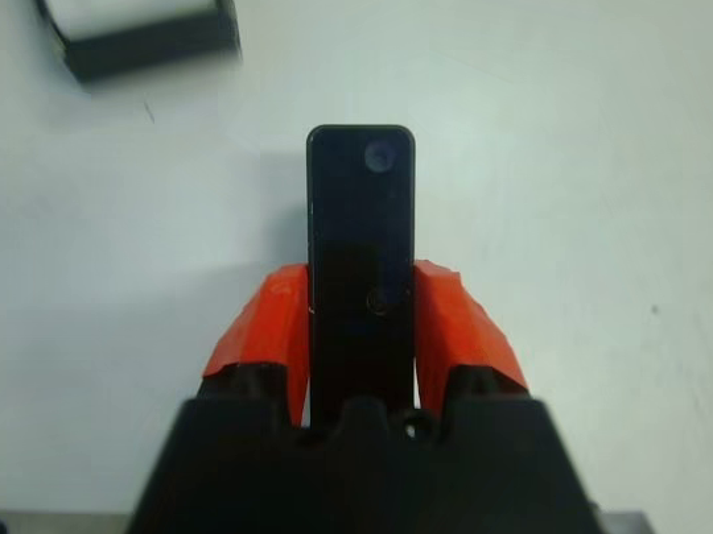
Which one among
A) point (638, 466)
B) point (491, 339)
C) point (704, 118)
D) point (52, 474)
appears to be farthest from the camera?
point (704, 118)

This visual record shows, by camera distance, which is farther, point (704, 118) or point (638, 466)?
point (704, 118)

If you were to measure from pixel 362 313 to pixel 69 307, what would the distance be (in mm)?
87

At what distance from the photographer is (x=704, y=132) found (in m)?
0.16

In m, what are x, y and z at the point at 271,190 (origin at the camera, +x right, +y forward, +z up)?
(-0.027, 0.130, 0.024)

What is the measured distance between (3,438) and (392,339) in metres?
0.12

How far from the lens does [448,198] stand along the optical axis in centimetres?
14.1

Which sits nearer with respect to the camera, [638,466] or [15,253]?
[15,253]

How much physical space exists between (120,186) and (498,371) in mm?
119

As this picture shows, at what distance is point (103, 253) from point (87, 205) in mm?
15

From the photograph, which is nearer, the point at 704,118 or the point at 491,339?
the point at 491,339

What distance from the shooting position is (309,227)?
109 mm

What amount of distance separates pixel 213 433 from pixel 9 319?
10.0cm

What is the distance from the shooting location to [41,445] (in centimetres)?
11.0

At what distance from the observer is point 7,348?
11.2 centimetres

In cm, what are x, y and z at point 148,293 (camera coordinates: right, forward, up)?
(-6.3, 12.0, -0.8)

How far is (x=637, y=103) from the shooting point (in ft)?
0.52

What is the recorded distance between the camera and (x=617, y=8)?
163mm

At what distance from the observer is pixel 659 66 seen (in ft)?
0.54

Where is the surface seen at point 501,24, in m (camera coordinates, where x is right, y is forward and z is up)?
(0.053, 0.153, 0.088)

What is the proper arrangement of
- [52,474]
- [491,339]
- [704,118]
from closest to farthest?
[491,339], [52,474], [704,118]

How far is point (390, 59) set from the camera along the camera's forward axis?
0.470 feet

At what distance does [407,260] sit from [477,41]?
0.310ft
